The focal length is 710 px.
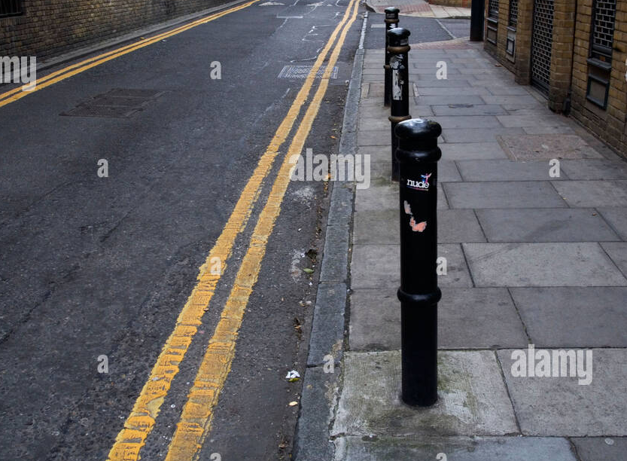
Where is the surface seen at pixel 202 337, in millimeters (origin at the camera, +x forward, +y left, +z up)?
(3952, 607, -588)

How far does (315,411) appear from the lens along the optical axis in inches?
126

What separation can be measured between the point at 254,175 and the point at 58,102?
14.3ft

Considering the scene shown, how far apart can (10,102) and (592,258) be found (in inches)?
317

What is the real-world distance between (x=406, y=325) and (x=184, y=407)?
44.0 inches

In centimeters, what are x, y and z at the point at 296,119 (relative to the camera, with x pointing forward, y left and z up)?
(885, 21, 139)

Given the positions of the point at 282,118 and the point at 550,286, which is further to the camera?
the point at 282,118

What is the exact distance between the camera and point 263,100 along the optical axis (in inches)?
389

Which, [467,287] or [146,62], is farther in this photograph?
[146,62]

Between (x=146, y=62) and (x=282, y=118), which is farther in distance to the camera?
(x=146, y=62)

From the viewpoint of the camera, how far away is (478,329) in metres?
3.84

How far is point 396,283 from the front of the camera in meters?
4.38

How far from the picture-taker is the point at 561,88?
873 centimetres

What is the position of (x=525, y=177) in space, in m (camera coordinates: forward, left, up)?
(6.43, -1.94, 0.48)

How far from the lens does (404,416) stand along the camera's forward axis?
10.2ft

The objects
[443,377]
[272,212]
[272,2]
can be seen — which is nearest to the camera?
[443,377]

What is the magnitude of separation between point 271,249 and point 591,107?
15.1 ft

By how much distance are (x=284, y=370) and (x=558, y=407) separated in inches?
52.1

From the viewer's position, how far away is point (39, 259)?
4871 millimetres

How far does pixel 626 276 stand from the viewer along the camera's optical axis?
14.4 feet

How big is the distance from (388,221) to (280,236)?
2.74 ft

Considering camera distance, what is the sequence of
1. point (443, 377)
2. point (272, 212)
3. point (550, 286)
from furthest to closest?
point (272, 212) > point (550, 286) > point (443, 377)

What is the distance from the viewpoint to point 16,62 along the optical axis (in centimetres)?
1228
